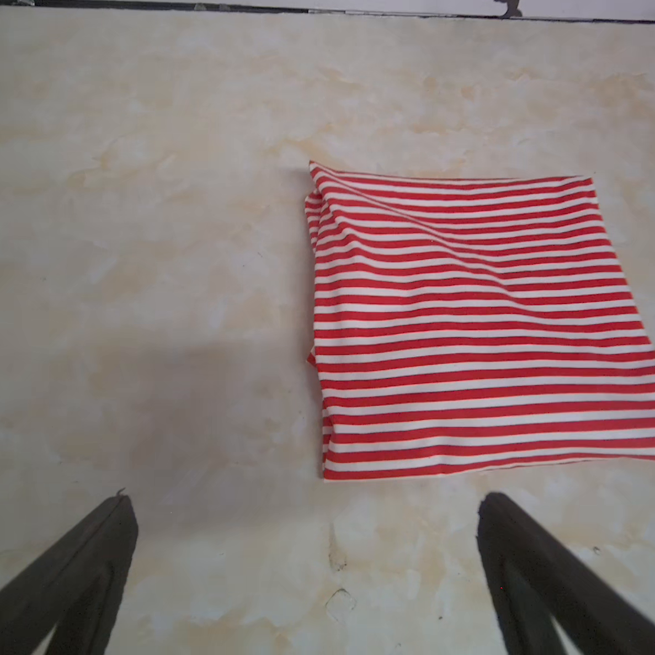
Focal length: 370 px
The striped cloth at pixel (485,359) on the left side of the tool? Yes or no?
no

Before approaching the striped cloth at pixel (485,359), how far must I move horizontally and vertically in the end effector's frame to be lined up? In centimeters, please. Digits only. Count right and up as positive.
(11.5, -3.8)

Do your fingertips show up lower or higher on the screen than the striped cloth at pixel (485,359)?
lower

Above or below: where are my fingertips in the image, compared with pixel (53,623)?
above

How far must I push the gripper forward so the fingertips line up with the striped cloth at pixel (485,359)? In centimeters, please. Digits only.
12.7

